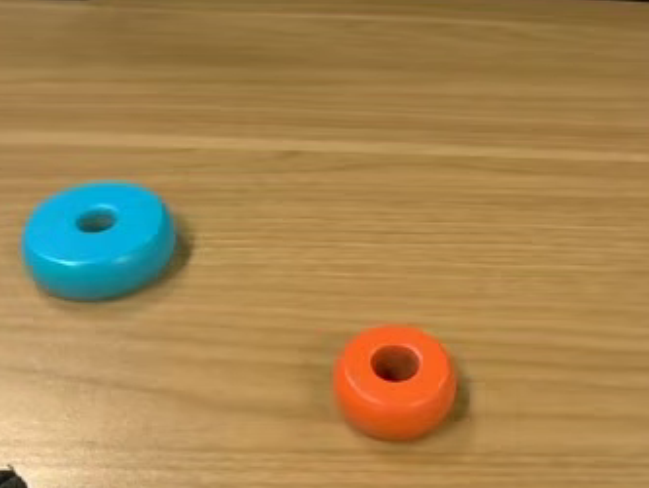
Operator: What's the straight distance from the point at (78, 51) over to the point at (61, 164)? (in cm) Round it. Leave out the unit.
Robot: 13
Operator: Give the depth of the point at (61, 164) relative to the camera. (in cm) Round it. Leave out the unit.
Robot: 40
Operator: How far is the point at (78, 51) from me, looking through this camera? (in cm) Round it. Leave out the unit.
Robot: 50
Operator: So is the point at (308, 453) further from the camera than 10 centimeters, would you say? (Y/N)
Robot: Y
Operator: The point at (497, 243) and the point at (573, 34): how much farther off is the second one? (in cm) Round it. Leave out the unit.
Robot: 18
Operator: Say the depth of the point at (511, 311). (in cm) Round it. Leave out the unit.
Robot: 31
